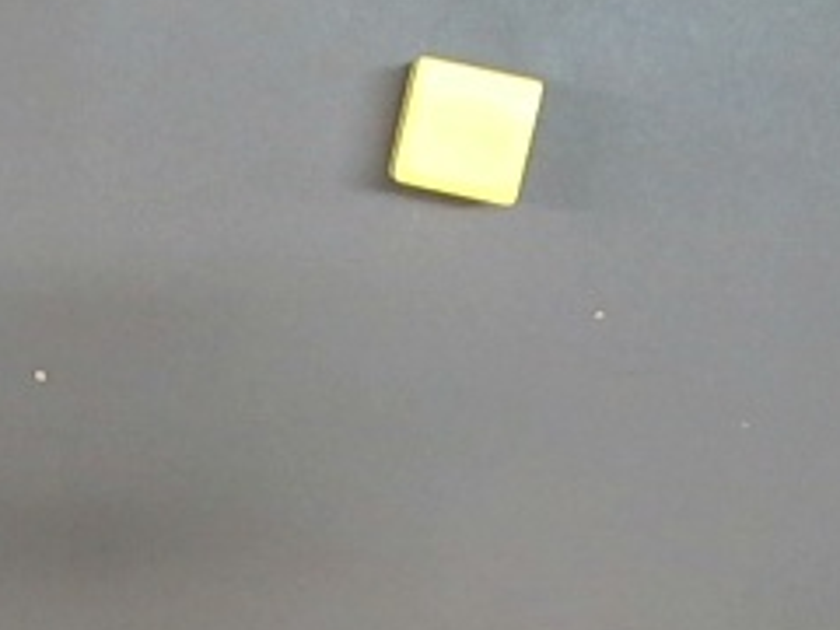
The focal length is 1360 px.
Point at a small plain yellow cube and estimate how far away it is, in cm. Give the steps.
Pixel: (467, 113)
Edges: (400, 115), (529, 145)
Size in the image = √((529 − 400)² + (145 − 115)²) = 132 px
Real size ≈ 5.2 cm
Distance = focal length × real size ÷ size in the image = 1360 × 5.2 ÷ 132 = 53.6 cm
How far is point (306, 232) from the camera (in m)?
0.585
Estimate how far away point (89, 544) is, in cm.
62.2
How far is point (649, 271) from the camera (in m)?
0.583
